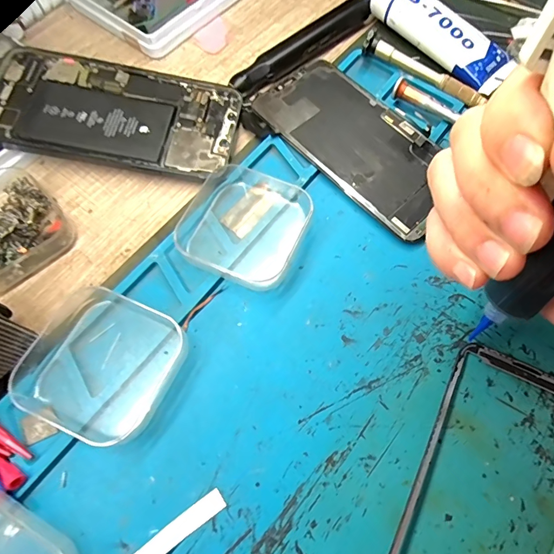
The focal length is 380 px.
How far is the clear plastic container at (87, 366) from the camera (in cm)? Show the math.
Edges: (133, 300), (63, 432)
Actual size: about 7.1 cm
Size in pixels = sqrt((133 - 63)^2 + (432 - 300)^2) = 149 px
Depth = focal length * actual size / size in pixels = 380 * 7.1 / 149 = 18.1 cm
